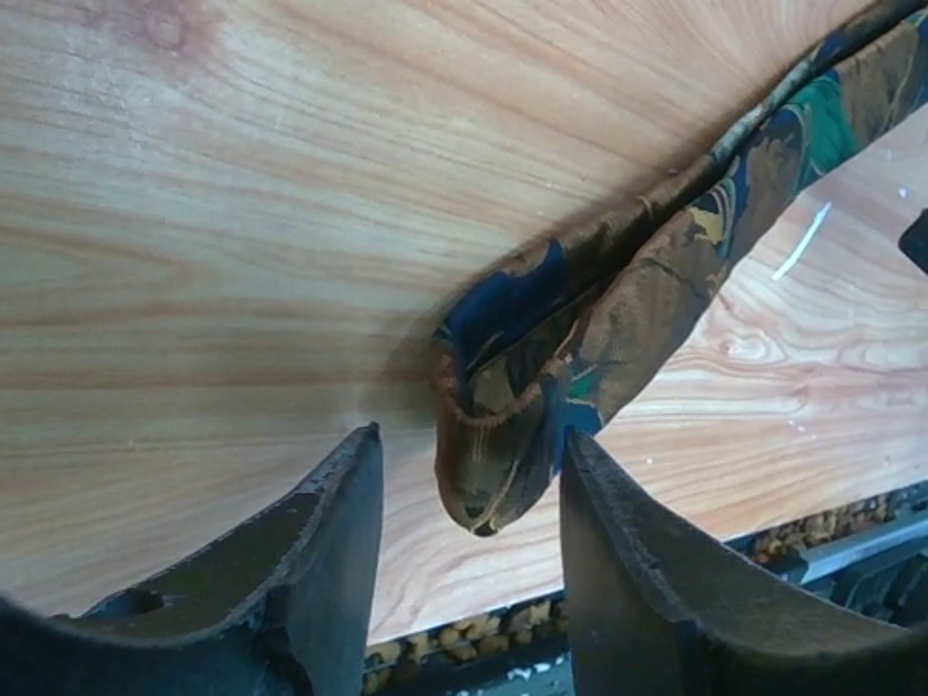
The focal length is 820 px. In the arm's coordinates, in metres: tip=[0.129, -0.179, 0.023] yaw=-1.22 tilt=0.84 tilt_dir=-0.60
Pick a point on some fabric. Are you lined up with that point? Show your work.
Fabric: at (560, 334)
Where the gripper would land if lowered vertically: (469, 448)
Gap right in the image ≈ 0.030 m
Gap up in the image ≈ 0.011 m
Image right, in the arm's axes = (cos(yaw), sin(yaw)) = (cos(-1.22), sin(-1.22)) = (0.344, -0.939)
Image up, in the arm's axes = (-sin(yaw), cos(yaw)) = (0.939, 0.344)
Move = gap right · image right + gap up · image up = 0.030 · (0.344, -0.939) + 0.011 · (0.939, 0.344) = (0.021, -0.024) m
New position = tip + move = (0.129, -0.179) + (0.021, -0.024) = (0.150, -0.203) m
Distance to move = √(0.021² + (-0.024)²) = 0.032 m
Lined up (within 0.02 m)? 0.032 ≥ 0.02, so no
